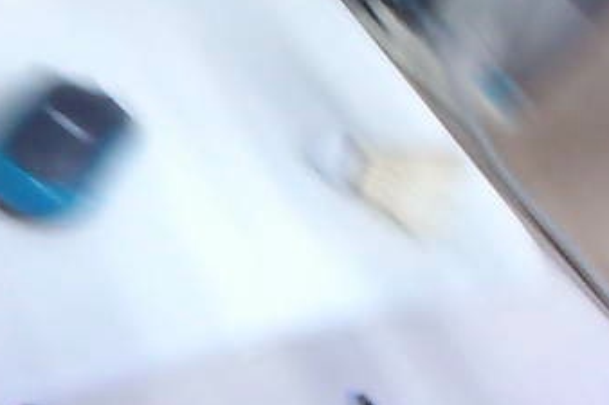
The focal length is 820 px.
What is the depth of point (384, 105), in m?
0.612
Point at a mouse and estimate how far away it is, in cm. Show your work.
Location: (54, 148)
Edge pixels: (14, 112), (92, 190)
Apparent span = sqrt((92 - 14)^2 + (190 - 112)^2) = 110 px
Real span ≈ 4.7 cm
Distance from the camera = focal length * real span / apparent span = 820 * 4.7 / 110 = 35.0 cm
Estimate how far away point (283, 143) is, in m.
0.505
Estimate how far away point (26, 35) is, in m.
0.448
